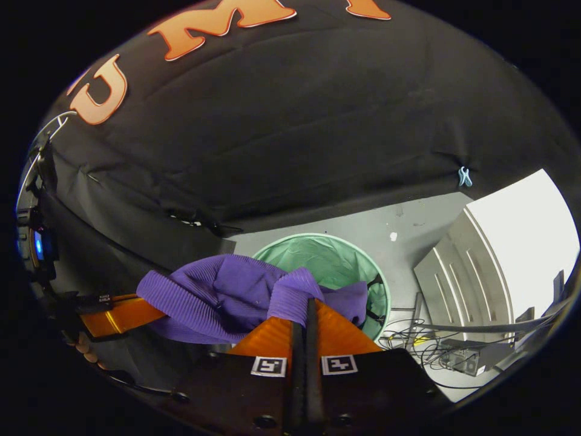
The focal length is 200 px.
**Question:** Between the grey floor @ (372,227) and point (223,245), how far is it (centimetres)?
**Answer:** 98.3 cm

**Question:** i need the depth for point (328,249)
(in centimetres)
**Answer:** 56.4 cm

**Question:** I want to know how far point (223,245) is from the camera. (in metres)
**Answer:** 1.285 m

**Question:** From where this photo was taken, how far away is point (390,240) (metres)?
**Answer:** 0.978 m

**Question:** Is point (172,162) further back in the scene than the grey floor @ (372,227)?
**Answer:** no

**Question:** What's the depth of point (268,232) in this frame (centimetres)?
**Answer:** 130.9 cm

